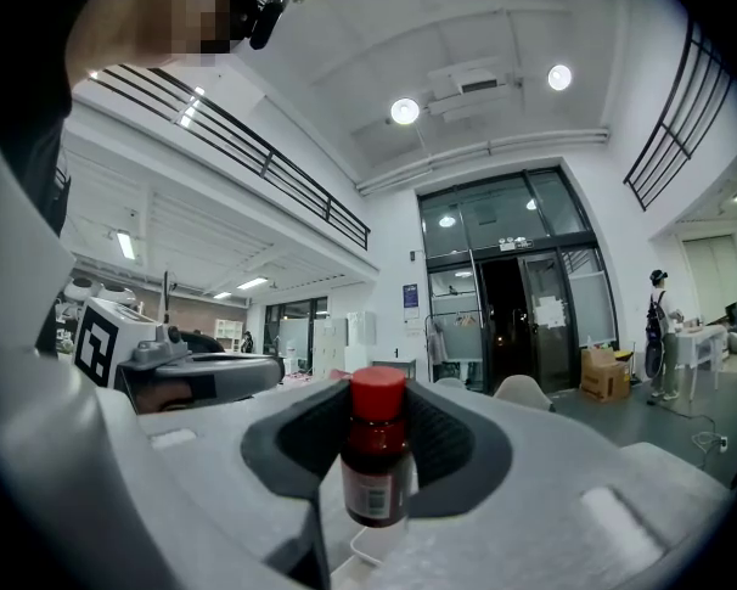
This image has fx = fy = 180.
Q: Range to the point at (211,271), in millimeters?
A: About 3909 millimeters.
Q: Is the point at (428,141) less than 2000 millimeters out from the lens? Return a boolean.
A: False
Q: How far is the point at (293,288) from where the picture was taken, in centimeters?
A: About 554.4 centimeters.
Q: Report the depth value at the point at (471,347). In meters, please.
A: About 3.206 meters.
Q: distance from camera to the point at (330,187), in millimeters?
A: About 3568 millimeters.
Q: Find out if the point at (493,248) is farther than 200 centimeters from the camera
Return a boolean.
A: True
